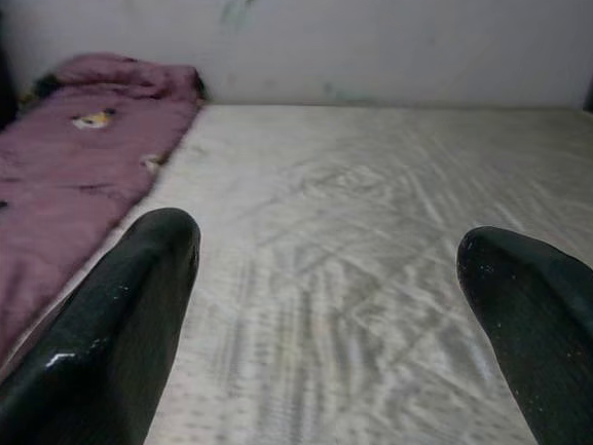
Estimate the camera's range to point [587, 281]. (in cm)
Around 6.8 centimetres.
Estimate the camera's range to point [472, 258]. (in cm)
Around 9.6 centimetres.
Estimate the camera's range to point [522, 333]. (in cm)
Around 7.7 centimetres.
